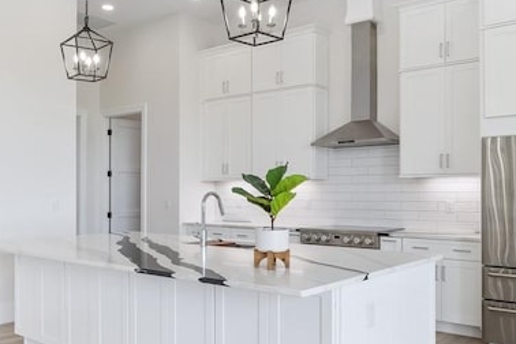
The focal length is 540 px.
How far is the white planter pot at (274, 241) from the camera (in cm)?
281.1
